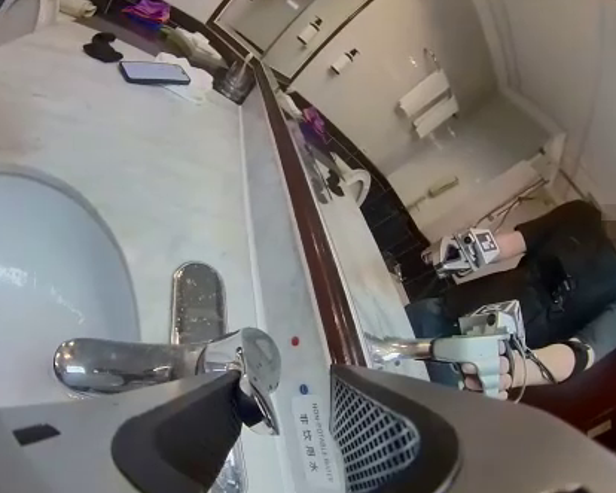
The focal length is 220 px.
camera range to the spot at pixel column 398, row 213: 1.74m.
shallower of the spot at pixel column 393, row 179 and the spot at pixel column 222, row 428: The spot at pixel column 222, row 428.
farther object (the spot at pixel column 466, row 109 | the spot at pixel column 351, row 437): The spot at pixel column 466, row 109.
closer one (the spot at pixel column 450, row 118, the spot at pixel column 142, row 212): The spot at pixel column 142, row 212.
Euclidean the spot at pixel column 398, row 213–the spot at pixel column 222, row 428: 1.86m.
